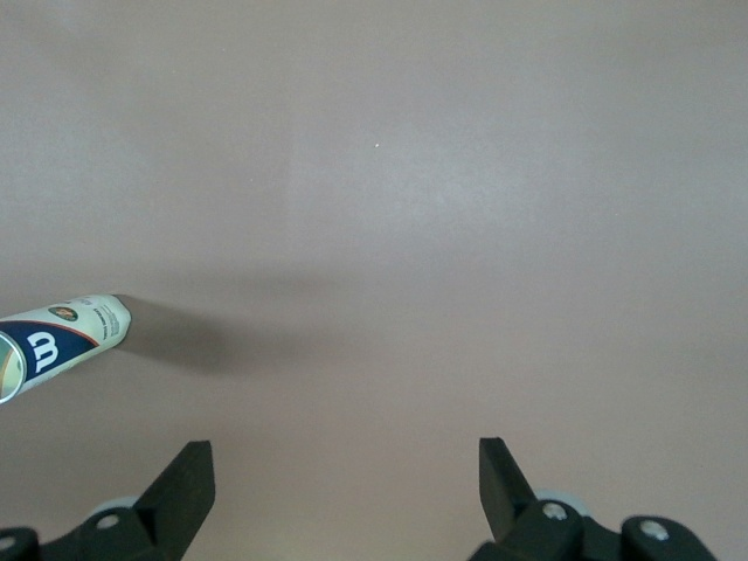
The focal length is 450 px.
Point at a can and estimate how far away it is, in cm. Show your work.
Position in the image: (48, 339)
Edge pixels: (39, 308), (69, 368)
Size in the image = √((69 − 39)² + (368 − 308)²) = 67 px
True size ≈ 6.9 cm
Depth = focal length × true size / size in the image = 450 × 6.9 / 67 = 46.3 cm
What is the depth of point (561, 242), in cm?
61.2
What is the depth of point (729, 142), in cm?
60.4
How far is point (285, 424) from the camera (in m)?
0.627
